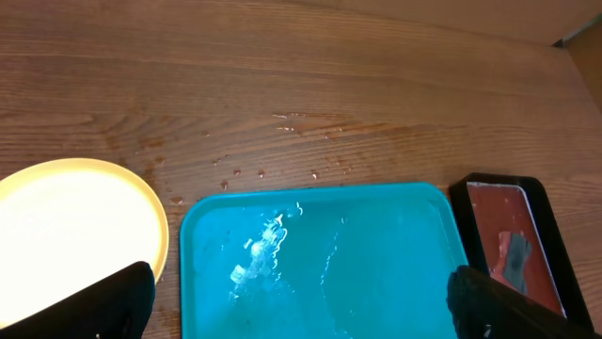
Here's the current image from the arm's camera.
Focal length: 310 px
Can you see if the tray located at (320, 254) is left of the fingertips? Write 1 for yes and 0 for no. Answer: 0
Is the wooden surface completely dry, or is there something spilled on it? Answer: It looks wet in places, with scattered drops and small puddles on the wood.
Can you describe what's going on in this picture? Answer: A wooden table is seen from above, with a round pale plate-like item on the left, a blue tray in the middle and a black-edged container with a reddish inside on the right. Drops of liquid are scattered on the wood, and the dark tips of a gripper show at the bottom.
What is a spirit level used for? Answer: It is used to check whether a surface is perfectly horizontal or vertical.
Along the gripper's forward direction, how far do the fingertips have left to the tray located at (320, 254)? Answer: 25.0 cm
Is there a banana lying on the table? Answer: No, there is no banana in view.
